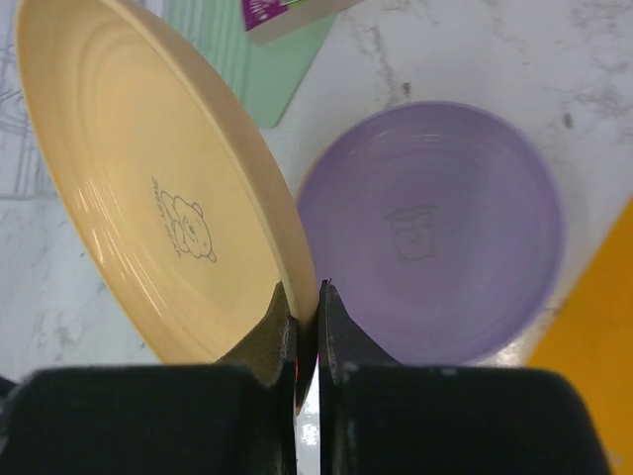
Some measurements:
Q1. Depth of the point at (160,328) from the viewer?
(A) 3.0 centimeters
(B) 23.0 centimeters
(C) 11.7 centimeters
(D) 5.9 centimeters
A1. B

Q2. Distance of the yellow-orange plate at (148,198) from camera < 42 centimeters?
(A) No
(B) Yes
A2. B

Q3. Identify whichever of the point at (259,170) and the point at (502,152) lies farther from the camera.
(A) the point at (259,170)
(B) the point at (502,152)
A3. B

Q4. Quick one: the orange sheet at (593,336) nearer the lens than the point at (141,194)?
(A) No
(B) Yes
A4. A

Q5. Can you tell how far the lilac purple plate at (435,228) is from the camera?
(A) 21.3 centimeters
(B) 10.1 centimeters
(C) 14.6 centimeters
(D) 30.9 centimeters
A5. D

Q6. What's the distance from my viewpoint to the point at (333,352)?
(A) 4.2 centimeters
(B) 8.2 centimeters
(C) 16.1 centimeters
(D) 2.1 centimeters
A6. B

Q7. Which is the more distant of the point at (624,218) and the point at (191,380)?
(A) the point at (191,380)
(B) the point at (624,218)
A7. B

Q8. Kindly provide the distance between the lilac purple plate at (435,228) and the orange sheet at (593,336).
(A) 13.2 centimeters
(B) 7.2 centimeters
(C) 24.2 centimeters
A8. A

